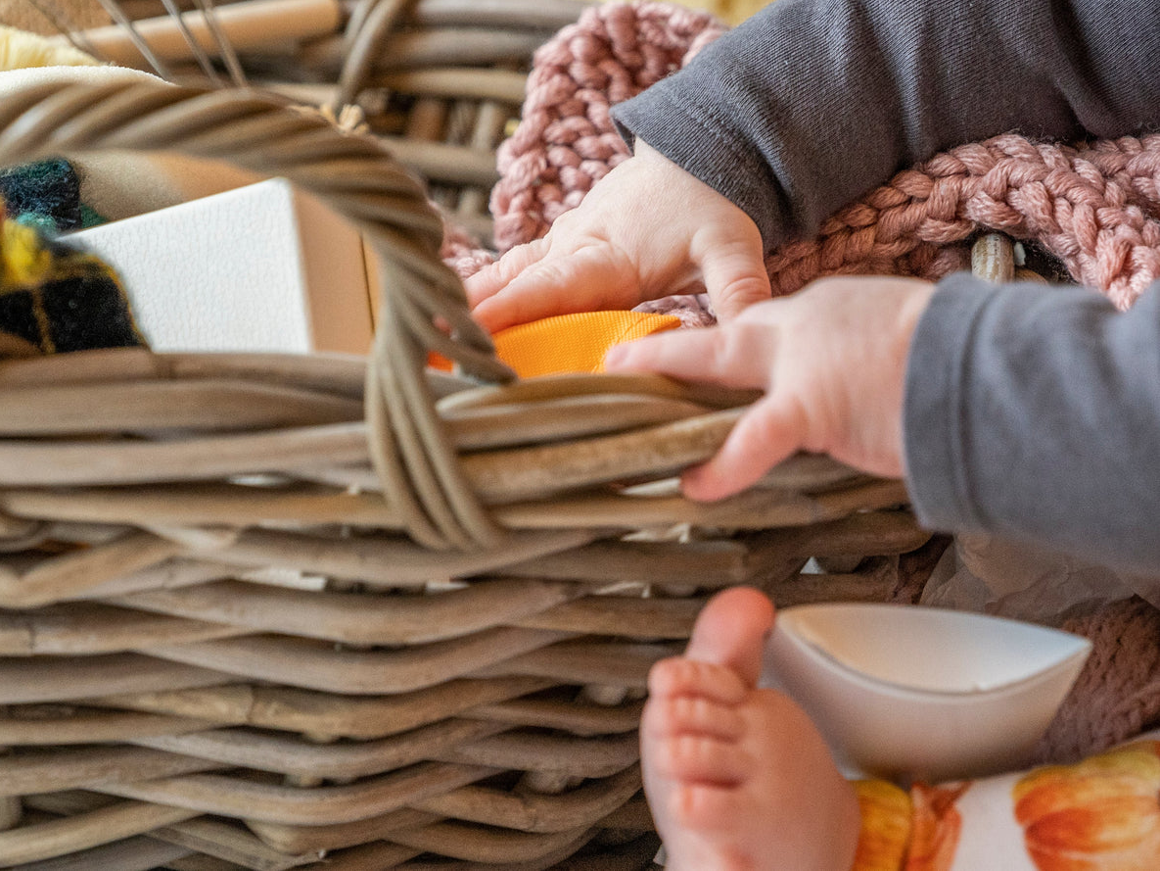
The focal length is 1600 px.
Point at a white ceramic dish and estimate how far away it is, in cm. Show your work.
Position in the image: (924, 686)
Endpoints: (765, 669), (1060, 700)
Size in the image = sqrt((1060 - 765)**2 + (700 - 669)**2) = 297 px
True size ~ 7.9 cm
Distance = focal length * true size / size in the image = 1600 * 7.9 / 297 = 42.6 cm
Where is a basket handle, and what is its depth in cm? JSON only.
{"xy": [123, 124], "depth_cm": 35.4}
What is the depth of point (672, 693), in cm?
40.5
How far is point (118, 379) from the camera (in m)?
0.385
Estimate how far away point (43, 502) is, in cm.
38.4
